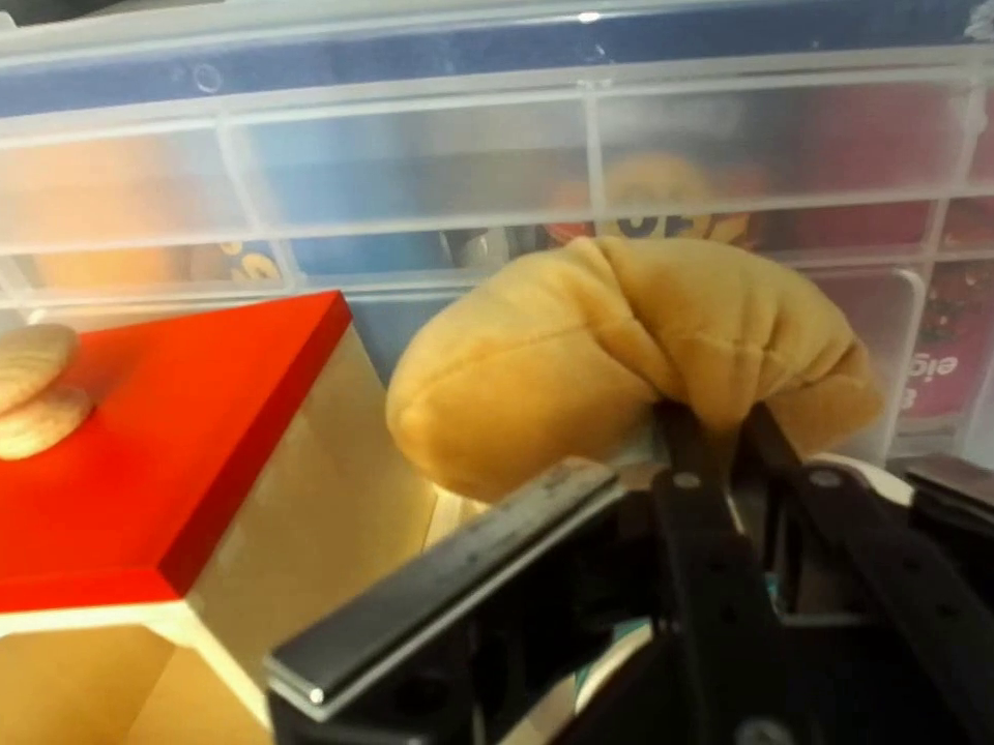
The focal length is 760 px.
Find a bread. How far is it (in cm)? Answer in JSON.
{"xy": [534, 361], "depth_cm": 15.2}
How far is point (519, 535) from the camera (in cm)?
11.1
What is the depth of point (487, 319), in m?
0.15
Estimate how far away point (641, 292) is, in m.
0.15
